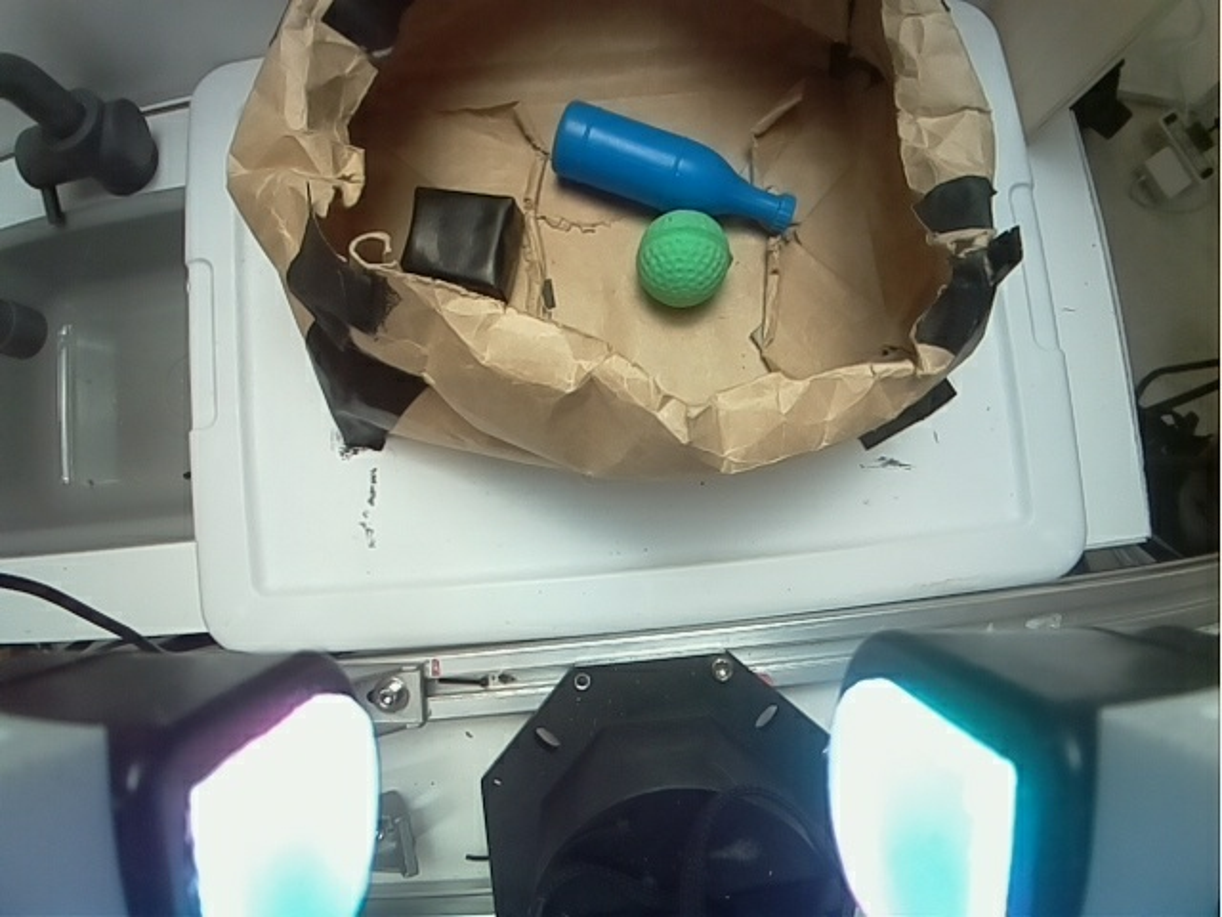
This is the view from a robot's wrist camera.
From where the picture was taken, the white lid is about 11.2 in away.
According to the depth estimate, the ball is 10.3 in from the camera.
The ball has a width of 1.6 in.
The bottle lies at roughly 10.7 in from the camera.
